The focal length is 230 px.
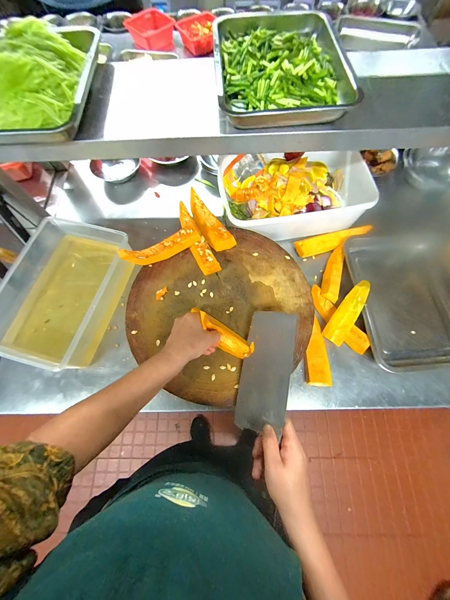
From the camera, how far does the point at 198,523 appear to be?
22.8 centimetres

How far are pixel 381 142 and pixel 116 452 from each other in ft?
5.408

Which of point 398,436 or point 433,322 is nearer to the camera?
point 433,322

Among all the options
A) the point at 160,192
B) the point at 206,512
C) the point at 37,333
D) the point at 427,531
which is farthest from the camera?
the point at 427,531

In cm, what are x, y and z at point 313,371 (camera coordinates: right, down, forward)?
(19.7, 15.9, 51.0)

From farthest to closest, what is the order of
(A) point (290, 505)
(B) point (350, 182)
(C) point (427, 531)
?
(C) point (427, 531) > (B) point (350, 182) > (A) point (290, 505)

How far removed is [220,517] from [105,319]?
466mm

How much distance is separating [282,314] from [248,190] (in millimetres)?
417

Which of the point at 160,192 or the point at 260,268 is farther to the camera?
the point at 160,192

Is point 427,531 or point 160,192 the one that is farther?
point 427,531

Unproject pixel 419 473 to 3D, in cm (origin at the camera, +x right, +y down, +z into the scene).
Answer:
(99.9, 89.2, 118.0)

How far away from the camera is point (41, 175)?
2.602 feet

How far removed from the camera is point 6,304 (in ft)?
1.788

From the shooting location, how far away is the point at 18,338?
1.850ft

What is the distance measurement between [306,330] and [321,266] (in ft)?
0.841

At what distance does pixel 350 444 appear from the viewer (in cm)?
121.3

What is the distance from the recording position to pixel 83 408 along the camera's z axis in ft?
0.957

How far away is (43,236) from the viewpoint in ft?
1.973

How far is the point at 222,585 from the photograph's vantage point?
179 mm

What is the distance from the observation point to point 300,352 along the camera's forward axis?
46.1 centimetres

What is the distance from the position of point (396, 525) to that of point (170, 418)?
1.230 meters

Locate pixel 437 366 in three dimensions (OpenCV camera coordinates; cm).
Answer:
(49.1, 15.4, 53.0)

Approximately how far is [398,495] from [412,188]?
1.432 metres
